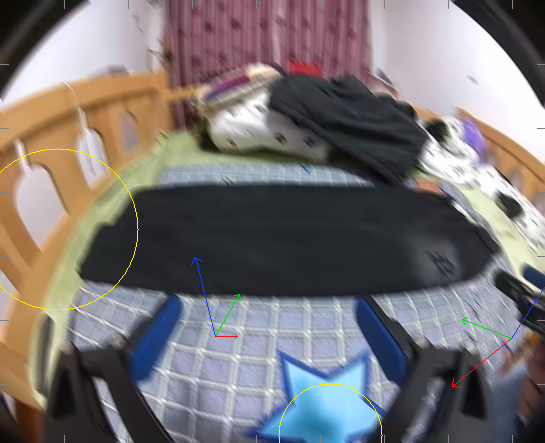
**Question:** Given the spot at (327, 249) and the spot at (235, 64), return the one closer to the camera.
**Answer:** the spot at (327, 249)

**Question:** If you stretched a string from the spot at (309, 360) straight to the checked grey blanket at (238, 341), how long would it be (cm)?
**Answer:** approx. 8.6 cm

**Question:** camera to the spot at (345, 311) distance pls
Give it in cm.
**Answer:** approx. 25.6 cm

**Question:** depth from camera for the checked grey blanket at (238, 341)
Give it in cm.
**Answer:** approx. 22.8 cm

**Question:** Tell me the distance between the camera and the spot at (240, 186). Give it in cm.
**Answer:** approx. 48.2 cm

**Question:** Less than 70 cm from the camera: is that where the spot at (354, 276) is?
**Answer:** yep

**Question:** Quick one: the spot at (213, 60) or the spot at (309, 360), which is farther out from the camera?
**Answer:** the spot at (213, 60)

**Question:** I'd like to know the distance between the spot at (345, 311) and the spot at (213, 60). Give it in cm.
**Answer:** approx. 243.8 cm

